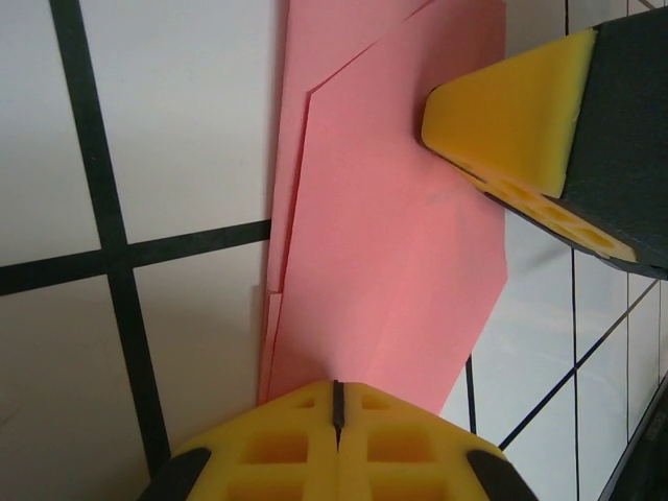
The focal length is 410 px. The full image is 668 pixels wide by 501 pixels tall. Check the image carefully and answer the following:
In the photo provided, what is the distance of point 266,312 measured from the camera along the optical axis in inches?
3.34

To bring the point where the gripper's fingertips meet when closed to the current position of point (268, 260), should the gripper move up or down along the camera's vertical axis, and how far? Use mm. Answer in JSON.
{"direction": "up", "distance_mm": 33}

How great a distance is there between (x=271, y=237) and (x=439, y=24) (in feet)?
0.268

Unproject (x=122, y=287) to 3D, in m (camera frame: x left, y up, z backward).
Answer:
(0.034, -0.006, -0.067)

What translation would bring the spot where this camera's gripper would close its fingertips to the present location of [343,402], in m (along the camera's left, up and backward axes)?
(-0.001, 0.005, 0.014)

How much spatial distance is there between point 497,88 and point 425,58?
0.089ft

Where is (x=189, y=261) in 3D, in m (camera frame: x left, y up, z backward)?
(0.026, -0.002, -0.074)

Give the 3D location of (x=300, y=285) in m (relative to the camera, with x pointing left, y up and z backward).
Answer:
(0.007, -0.007, -0.090)

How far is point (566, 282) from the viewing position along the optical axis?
0.643ft

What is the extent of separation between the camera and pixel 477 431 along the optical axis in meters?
0.146

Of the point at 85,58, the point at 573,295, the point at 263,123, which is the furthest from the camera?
the point at 573,295

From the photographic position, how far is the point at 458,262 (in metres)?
0.130

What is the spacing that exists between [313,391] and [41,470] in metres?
0.046

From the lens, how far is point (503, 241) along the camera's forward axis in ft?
0.491

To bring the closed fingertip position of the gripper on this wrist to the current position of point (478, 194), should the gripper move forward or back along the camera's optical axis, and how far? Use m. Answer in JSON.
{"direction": "forward", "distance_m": 0.042}

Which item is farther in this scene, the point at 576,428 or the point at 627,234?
the point at 576,428

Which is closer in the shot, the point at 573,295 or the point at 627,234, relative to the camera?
the point at 627,234

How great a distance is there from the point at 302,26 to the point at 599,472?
298mm

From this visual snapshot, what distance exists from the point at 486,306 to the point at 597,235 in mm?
52

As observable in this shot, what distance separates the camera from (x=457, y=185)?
0.417 feet

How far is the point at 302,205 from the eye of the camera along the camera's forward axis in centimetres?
8.9

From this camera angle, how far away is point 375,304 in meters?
0.106

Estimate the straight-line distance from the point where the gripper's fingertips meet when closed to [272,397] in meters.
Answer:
0.016

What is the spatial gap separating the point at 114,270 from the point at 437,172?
8.9 cm

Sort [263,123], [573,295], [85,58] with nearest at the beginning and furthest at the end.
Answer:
1. [85,58]
2. [263,123]
3. [573,295]

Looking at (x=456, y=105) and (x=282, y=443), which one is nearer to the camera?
(x=282, y=443)

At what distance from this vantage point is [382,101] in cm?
10.3
